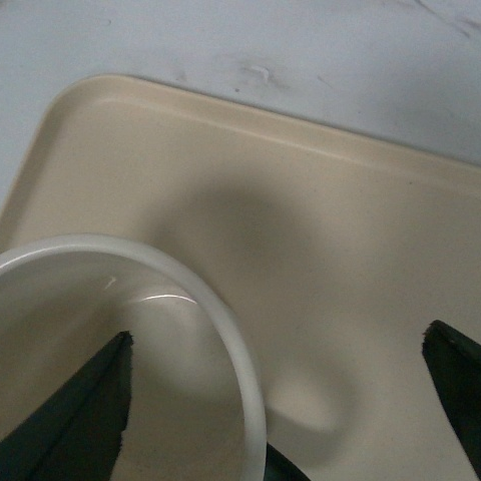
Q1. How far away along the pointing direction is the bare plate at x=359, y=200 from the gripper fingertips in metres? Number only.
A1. 0.094

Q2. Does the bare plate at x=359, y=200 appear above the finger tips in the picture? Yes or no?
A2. yes

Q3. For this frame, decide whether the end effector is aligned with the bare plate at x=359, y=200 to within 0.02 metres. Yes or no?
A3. no

